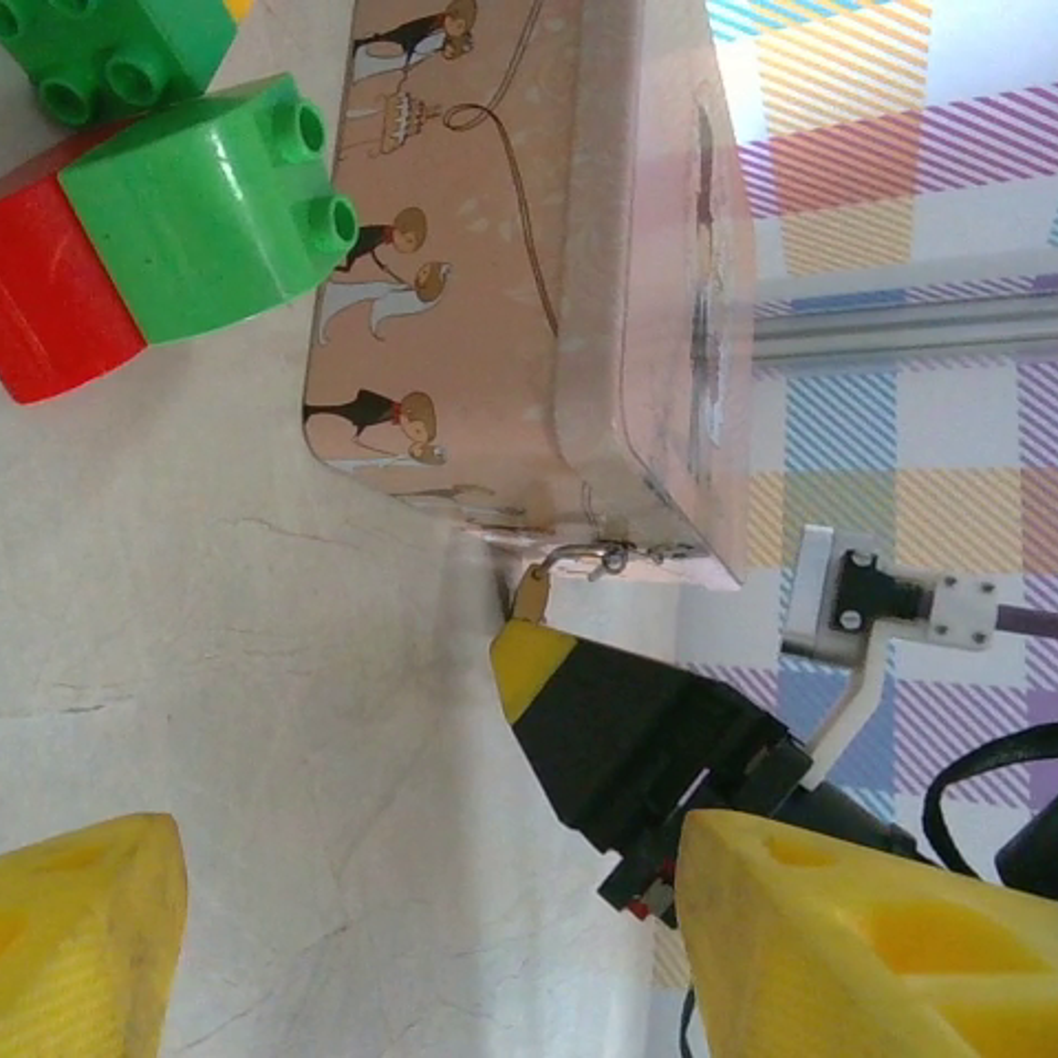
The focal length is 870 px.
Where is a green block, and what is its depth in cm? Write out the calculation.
Location: (210, 214)
Edges: (101, 257), (325, 164)
Span in the image = √((325 − 101)² + (257 − 164)²) = 243 px
True span ≈ 4.1 cm
Depth = focal length × true span ÷ span in the image = 870 × 4.1 ÷ 243 = 14.7 cm
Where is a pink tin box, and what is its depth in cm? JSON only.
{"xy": [530, 369], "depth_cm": 20.3}
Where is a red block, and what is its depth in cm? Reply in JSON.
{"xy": [9, 258], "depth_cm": 13.7}
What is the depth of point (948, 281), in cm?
68.8
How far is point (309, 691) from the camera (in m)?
0.235
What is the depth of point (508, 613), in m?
0.367
